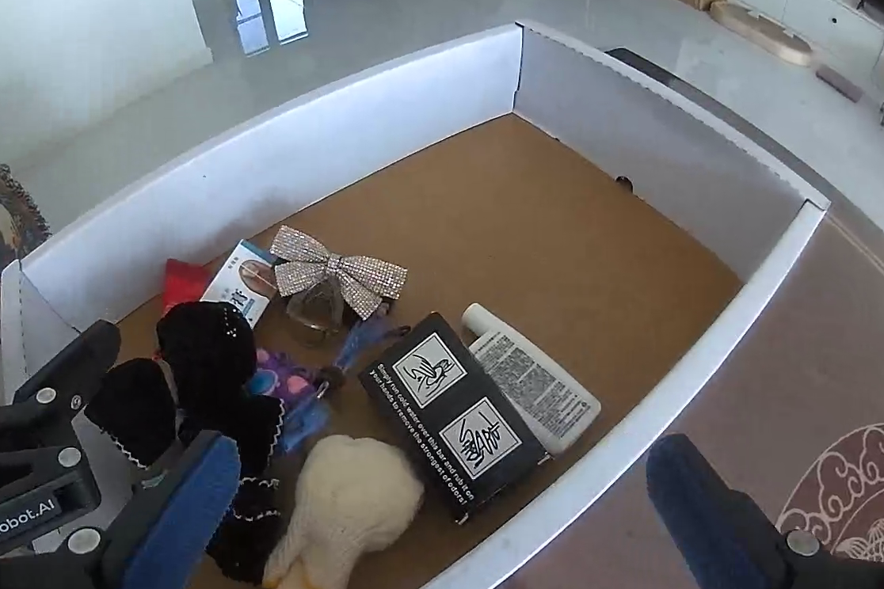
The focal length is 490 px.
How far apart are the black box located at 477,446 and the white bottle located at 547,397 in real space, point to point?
around 2.4 in
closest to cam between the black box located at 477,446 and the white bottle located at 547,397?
the black box
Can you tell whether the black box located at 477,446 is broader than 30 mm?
yep
